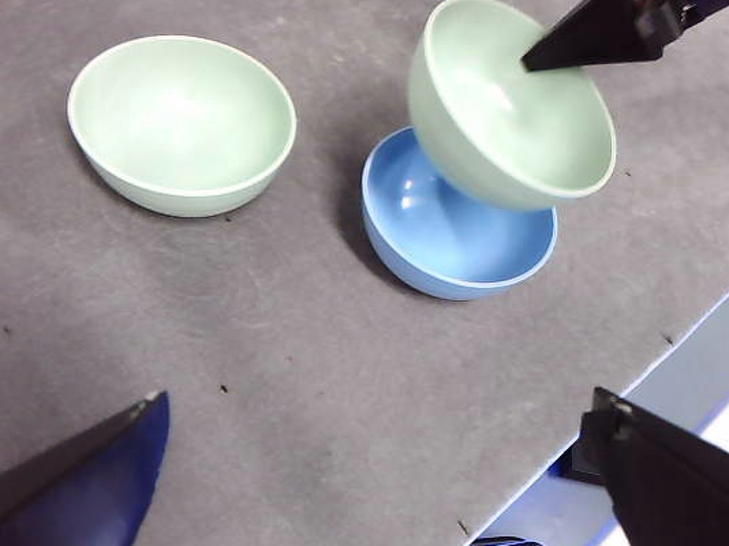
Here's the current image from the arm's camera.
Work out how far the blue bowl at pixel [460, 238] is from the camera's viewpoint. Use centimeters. Estimated at 45.3 cm.
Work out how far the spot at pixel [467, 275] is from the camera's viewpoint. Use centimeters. Estimated at 43.0 cm.
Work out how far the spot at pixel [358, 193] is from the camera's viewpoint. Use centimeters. Estimated at 47.1 cm.
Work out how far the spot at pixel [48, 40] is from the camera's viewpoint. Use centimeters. Estimated at 48.1 cm.
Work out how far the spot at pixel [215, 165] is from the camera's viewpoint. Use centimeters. Estimated at 44.5 cm.
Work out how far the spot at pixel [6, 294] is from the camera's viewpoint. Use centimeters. Estimated at 36.8 cm.
